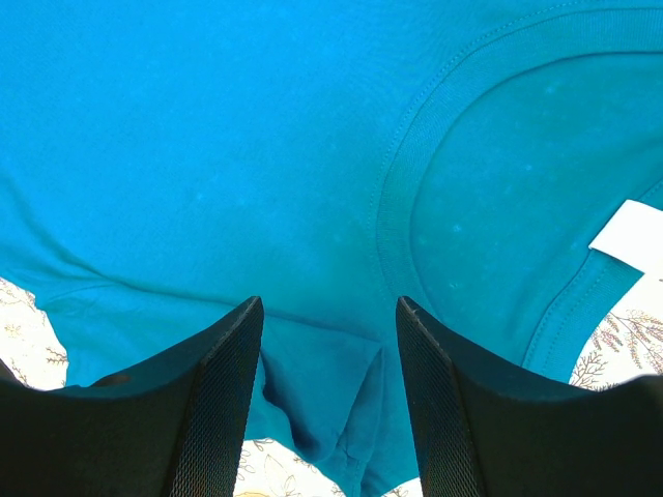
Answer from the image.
Question: In which lateral direction, left or right, does the white label sit relative to the gripper?
Answer: right

Question: How much more must the gripper move forward for its fingers to be level with the white label? (Unit: centimetres) Digits only.
Answer: 3.1

Question: After a 10 centimetres push forward along its pointing axis, is the end effector still shy of the teal shirt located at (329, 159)? True or false?
Answer: false

